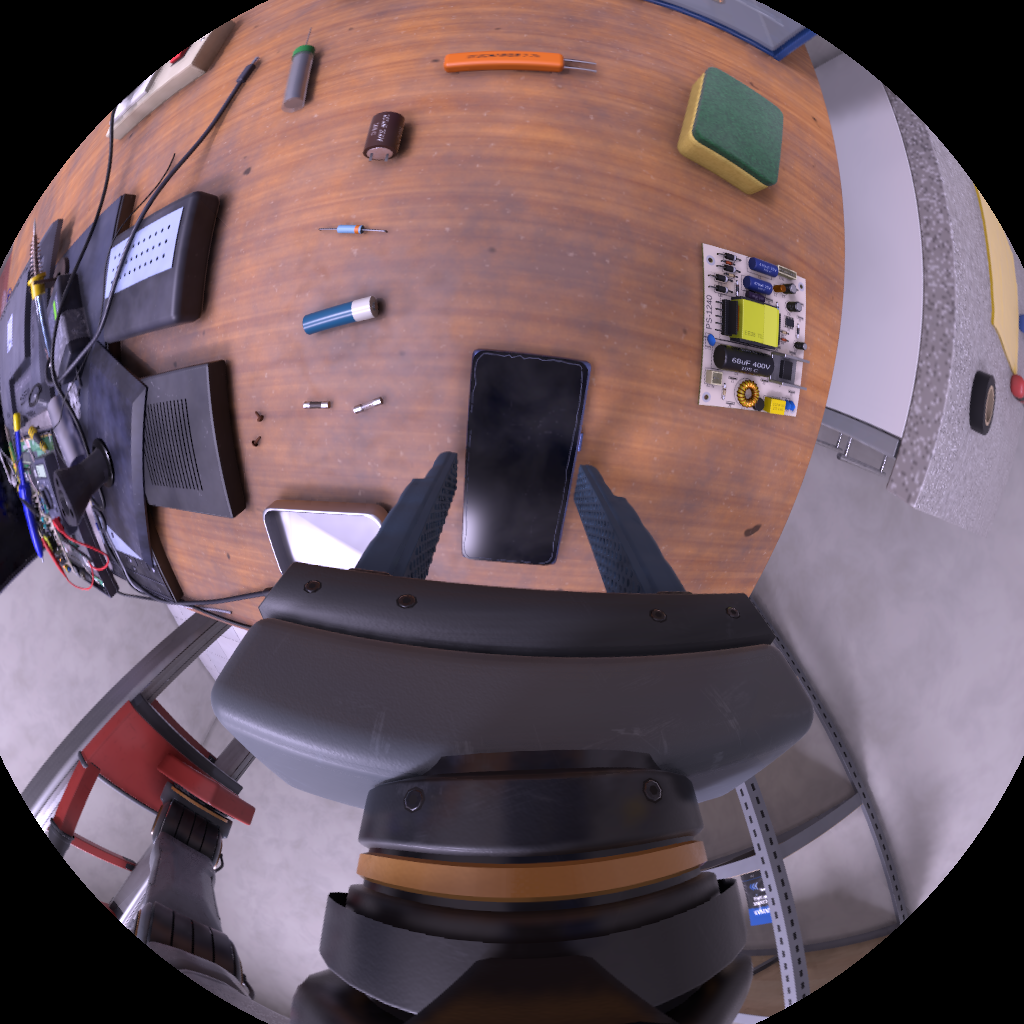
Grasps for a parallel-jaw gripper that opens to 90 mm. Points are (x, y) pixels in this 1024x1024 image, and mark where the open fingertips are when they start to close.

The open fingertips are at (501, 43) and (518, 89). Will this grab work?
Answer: Yes

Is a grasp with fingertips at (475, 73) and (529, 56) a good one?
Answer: No

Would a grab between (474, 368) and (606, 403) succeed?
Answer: No

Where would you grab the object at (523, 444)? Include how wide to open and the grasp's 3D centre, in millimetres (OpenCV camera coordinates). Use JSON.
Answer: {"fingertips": [[451, 459], [586, 472]], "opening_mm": 90, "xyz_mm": [5, -31, 223]}

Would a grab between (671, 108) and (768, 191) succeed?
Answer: Yes

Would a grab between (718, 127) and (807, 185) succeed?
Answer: No

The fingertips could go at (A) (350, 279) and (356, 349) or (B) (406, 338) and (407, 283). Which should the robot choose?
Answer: A

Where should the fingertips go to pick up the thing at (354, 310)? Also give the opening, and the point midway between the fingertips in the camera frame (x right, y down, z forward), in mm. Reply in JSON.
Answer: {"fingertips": [[340, 290], [346, 342]], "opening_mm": 35, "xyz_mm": [-106, -123, 172]}

